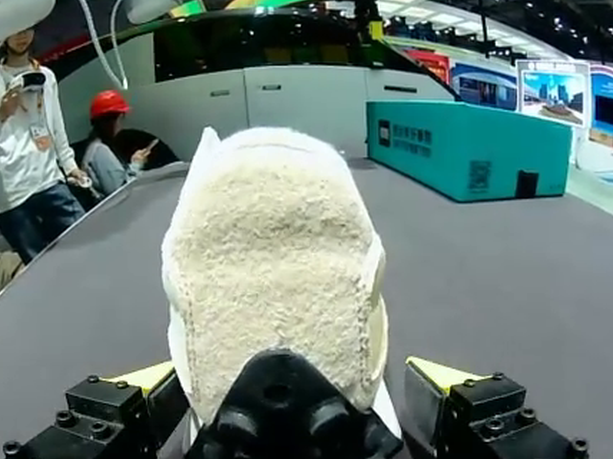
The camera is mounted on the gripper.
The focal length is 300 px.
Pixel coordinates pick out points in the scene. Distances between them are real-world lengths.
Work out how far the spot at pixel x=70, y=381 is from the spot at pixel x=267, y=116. 250.0 centimetres
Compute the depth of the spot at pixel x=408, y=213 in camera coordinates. 35.7 centimetres
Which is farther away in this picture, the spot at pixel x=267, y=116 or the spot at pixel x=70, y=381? the spot at pixel x=267, y=116
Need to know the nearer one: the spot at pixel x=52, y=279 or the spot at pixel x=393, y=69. the spot at pixel x=52, y=279
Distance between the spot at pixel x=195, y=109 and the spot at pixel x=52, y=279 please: 232.7 centimetres
